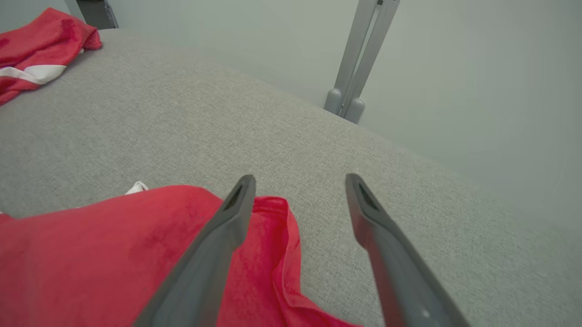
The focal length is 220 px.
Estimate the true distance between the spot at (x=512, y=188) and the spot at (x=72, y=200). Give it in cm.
81.6 centimetres.

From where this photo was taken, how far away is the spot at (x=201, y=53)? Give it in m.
0.401 metres.

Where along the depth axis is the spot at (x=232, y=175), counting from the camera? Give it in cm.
22.5 centimetres.

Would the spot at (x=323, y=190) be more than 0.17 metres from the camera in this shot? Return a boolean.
True

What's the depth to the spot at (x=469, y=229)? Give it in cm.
23.1 centimetres.

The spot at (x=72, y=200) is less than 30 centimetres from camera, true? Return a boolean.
True

